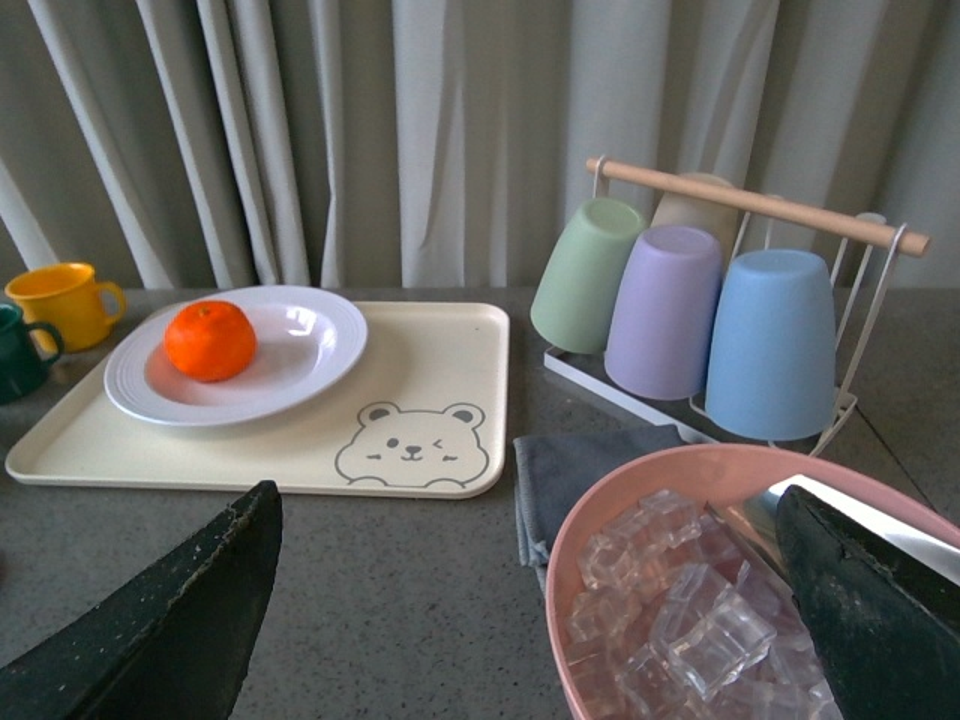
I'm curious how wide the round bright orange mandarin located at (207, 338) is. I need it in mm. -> 72 millimeters
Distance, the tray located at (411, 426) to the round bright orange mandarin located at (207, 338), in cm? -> 19.1 centimeters
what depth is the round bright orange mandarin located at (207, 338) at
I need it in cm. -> 50.3 centimeters
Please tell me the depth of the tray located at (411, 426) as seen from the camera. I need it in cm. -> 48.1 centimeters
